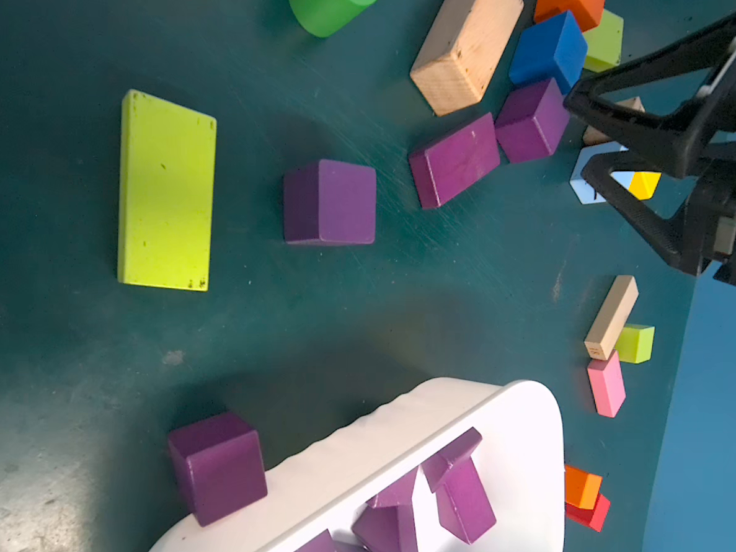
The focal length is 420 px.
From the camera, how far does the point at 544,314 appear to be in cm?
33.9

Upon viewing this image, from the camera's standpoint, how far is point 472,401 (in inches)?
7.97

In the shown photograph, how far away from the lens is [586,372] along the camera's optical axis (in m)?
0.393

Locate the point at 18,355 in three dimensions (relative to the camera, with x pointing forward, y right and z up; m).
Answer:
(0.130, -0.118, -0.025)

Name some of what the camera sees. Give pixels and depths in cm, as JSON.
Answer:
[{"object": "cube", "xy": [218, 468], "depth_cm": 14.6}]

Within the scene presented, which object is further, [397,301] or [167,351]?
[397,301]

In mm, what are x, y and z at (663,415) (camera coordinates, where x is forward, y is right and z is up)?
(539, 373, -168)

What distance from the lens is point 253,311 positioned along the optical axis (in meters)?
0.183

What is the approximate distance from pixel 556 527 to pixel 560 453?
4.9cm

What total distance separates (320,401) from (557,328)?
0.231 metres

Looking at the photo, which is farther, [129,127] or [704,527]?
[704,527]

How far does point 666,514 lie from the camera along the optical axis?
567mm

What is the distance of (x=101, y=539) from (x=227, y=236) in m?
0.124

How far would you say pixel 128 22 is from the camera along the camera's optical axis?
0.151 meters

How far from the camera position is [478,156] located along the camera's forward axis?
0.251 metres

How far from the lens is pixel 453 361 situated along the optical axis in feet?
0.898

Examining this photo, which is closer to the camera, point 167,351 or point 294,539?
point 294,539

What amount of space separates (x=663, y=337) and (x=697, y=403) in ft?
0.416
